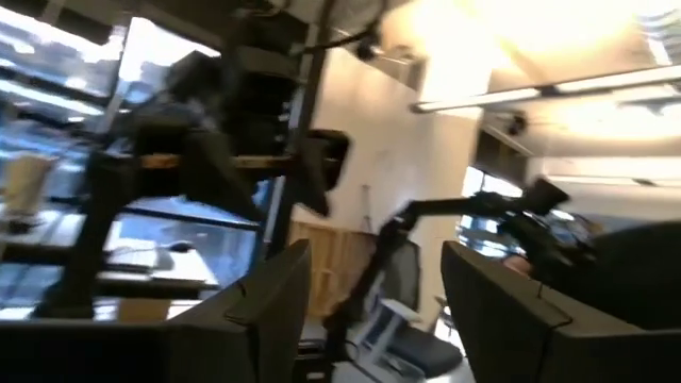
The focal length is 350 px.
- nearer of pixel x=654, y=136 and pixel x=519, y=49: Pixel x=519, y=49.
- nearer to lens (pixel x=552, y=337 / pixel x=178, y=182): Pixel x=552, y=337.
- distance from camera to pixel x=615, y=159: 4.23 m.
- pixel x=649, y=153 distance to camera: 3.87 m.
